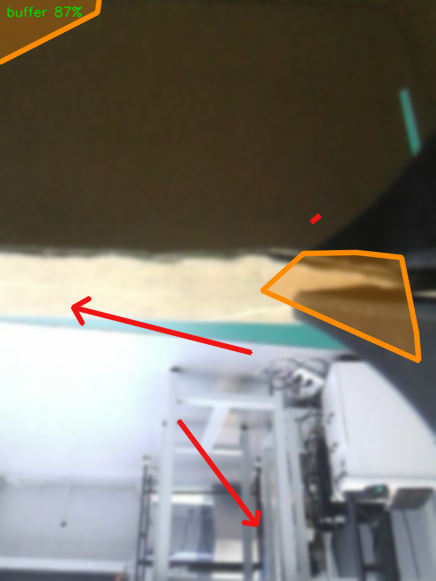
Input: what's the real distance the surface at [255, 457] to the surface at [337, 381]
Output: around 1.88m
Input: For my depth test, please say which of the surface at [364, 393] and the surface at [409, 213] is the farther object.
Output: the surface at [364, 393]
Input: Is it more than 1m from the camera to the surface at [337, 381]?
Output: yep
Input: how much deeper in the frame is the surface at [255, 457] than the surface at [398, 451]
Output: around 1.80m
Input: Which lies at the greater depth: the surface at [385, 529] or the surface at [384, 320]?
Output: the surface at [385, 529]
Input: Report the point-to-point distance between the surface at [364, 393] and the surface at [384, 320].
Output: around 3.20m
